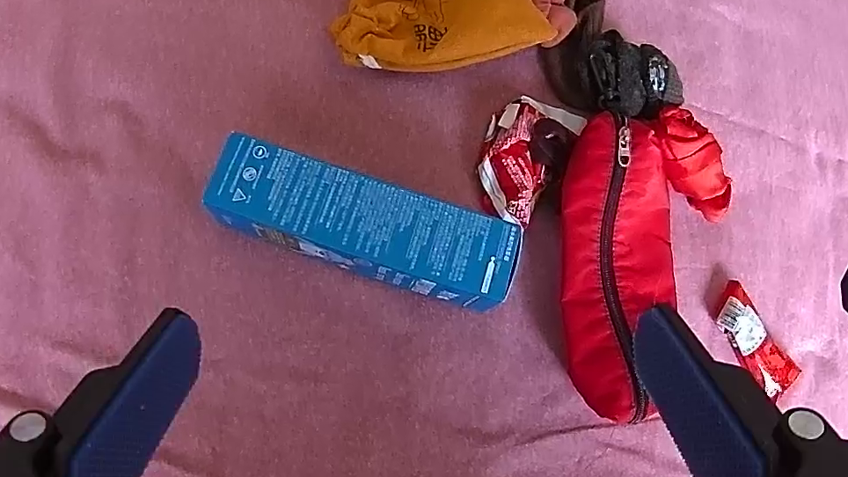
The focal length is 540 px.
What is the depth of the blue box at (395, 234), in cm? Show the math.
Actual size ≈ 15.5 cm
Edge pixels: (212, 175), (513, 273)
Size in pixels = √((513 - 212)² + (273 - 175)²) = 317 px
Distance = focal length · actual size / size in pixels = 540 · 15.5 / 317 = 26.4 cm
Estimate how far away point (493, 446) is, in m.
0.275
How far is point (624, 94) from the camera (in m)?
0.311
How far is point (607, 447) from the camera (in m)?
0.285
